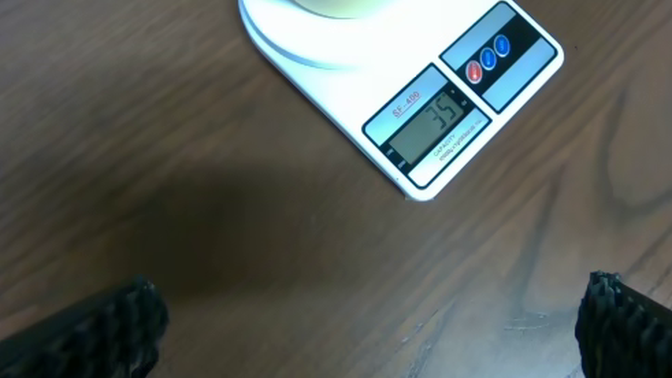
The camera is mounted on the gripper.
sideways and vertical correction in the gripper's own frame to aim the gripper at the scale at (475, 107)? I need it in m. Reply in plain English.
Move 0.065 metres right and 0.031 metres down.

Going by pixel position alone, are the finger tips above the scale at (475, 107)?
No.

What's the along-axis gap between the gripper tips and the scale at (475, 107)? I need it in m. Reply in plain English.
Close to 0.200 metres.

